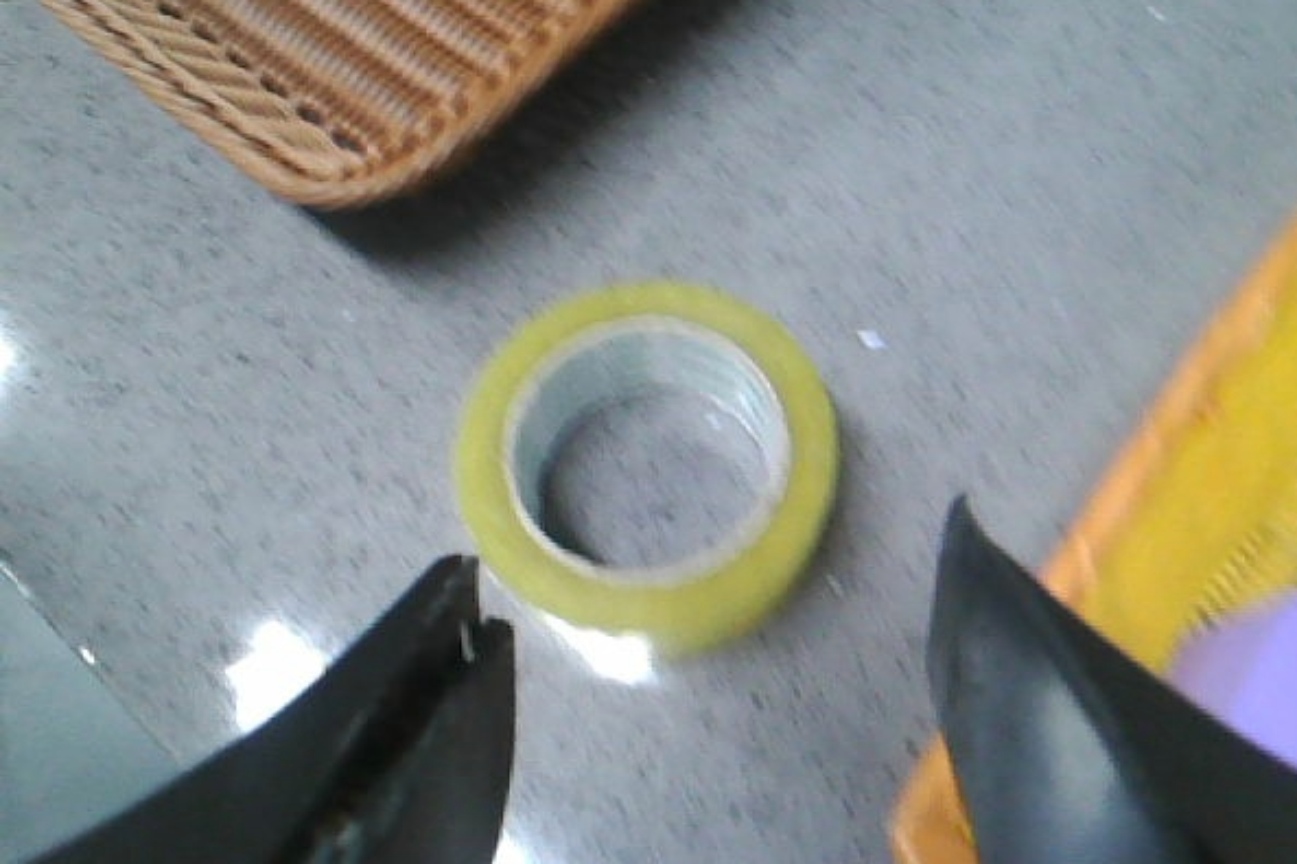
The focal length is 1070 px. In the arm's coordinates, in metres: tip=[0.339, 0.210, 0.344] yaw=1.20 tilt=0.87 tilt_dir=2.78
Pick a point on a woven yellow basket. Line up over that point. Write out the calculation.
Woven yellow basket: at (337, 1)
Going straight down, the gripper lands at: (728, 822)
Gap right in the picture ≈ -0.146 m
Gap up in the picture ≈ 0.296 m
Picture right, in the arm's axes = (cos(yaw), sin(yaw)) = (cos(1.20), sin(1.20)) = (0.362, 0.932)
Picture up, in the arm's axes = (-sin(yaw), cos(yaw)) = (-0.932, 0.362)
Move = gap right × picture right + gap up × picture up = -0.146 × (0.362, 0.932) + 0.296 × (-0.932, 0.362) = (-0.329, -0.029) m
Target = tip + move = (0.339, 0.210) + (-0.329, -0.029) = (0.010, 0.181) m
Length of the move = √((-0.329)² + (-0.029)²) = 0.330 m
Lined up to begin with (within 0.02 m)? 0.330 ≥ 0.02, so no
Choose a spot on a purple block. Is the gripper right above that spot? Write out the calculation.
Purple block: at (1284, 672)
Going straight down, the gripper lands at: (728, 822)
Gap right in the picture ≈ 0.130 m
Gap up in the picture ≈ 0.024 m
Picture right, in the arm's axes = (cos(yaw), sin(yaw)) = (cos(1.20), sin(1.20)) = (0.362, 0.932)
Picture up, in the arm's axes = (-sin(yaw), cos(yaw)) = (-0.932, 0.362)
Move = gap right × picture right + gap up × picture up = 0.130 × (0.362, 0.932) + 0.024 × (-0.932, 0.362) = (0.025, 0.130) m
Target = tip + move = (0.339, 0.210) + (0.025, 0.130) = (0.364, 0.340) m
Length of the move = √(0.025² + 0.130²) = 0.132 m
Lined up (within 0.02 m)? 0.132 ≥ 0.02, so no
